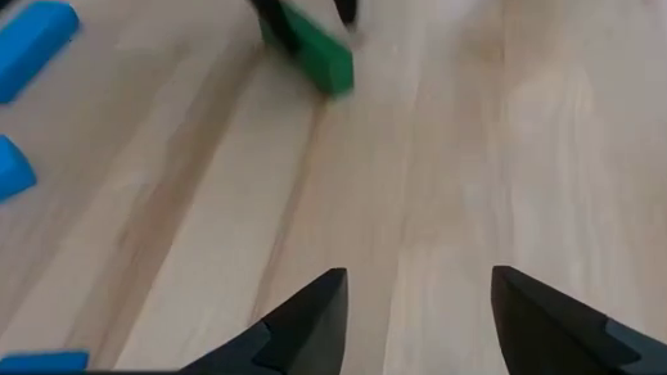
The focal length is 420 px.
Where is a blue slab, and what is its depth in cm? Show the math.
Location: (13, 55)
Edge pixels: (0, 31), (36, 72)
Size in the image = √((36 − 0)² + (72 − 31)²) = 55 px
Physical size ≈ 3.0 cm
Distance from the camera = focal length × physical size ÷ size in the image = 420 × 3.0 ÷ 55 = 22.9 cm
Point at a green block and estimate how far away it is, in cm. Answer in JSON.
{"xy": [324, 57], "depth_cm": 20.4}
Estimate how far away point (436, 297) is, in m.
0.159
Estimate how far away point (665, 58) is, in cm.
24.1
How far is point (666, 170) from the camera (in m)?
0.194
